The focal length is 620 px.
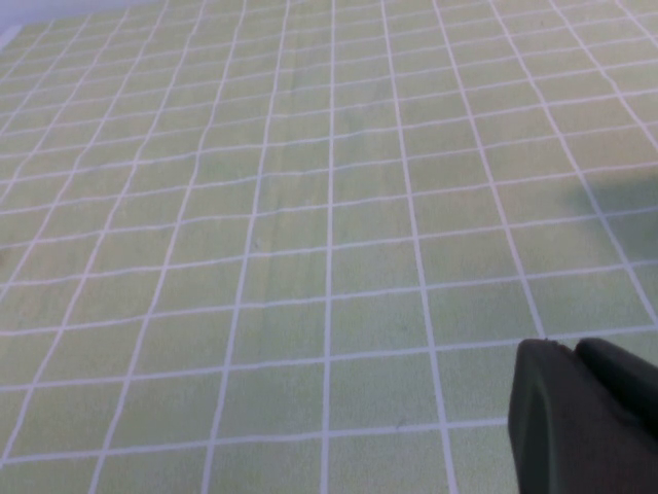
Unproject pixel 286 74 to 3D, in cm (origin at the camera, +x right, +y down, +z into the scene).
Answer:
(-3.3, -15.3, 52.6)

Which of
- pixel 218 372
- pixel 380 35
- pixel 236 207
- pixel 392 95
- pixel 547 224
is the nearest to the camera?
pixel 218 372

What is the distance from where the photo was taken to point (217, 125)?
477mm

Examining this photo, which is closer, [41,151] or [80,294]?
[80,294]

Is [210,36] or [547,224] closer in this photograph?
[547,224]

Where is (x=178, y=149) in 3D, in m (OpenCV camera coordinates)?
(-0.108, -0.078, 0.458)

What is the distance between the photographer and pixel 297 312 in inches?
12.31

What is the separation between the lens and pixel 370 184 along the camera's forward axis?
0.385m

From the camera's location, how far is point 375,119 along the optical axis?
44.4 cm

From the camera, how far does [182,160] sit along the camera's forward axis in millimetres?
447

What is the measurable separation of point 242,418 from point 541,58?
35.7cm

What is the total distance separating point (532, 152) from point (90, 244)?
277 millimetres

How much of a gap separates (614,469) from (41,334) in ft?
1.039

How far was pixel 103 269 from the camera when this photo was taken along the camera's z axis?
36.6 cm

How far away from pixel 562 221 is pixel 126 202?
0.895 ft

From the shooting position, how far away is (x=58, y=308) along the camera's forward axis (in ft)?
1.137

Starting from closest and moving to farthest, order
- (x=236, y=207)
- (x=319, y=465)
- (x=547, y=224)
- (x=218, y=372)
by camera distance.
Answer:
(x=319, y=465) → (x=218, y=372) → (x=547, y=224) → (x=236, y=207)

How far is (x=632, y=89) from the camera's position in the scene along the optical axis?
1.361 ft

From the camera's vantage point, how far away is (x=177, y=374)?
29.5 centimetres

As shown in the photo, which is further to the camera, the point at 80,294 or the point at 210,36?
the point at 210,36

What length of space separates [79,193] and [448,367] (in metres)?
0.293

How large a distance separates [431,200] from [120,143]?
0.833 feet

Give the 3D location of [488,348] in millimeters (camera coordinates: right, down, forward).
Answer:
(72, 41, 275)
